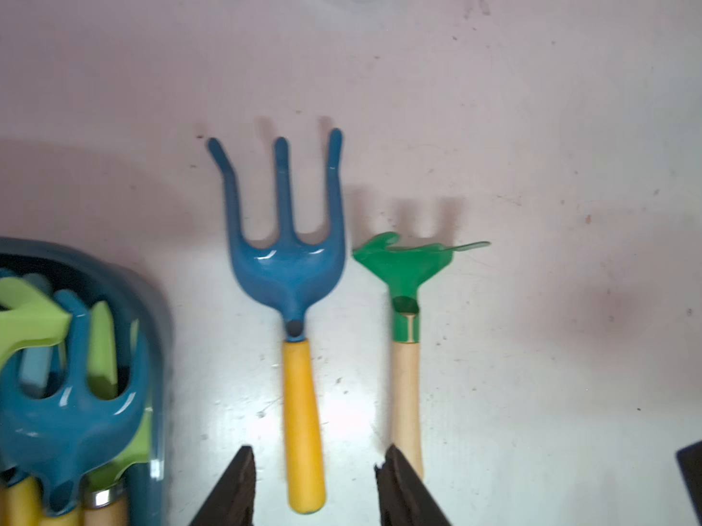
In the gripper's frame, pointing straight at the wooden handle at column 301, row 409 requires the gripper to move down.
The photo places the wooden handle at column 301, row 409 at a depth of 0.198 meters.
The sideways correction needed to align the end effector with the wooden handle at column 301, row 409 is 0.009 meters to the left.
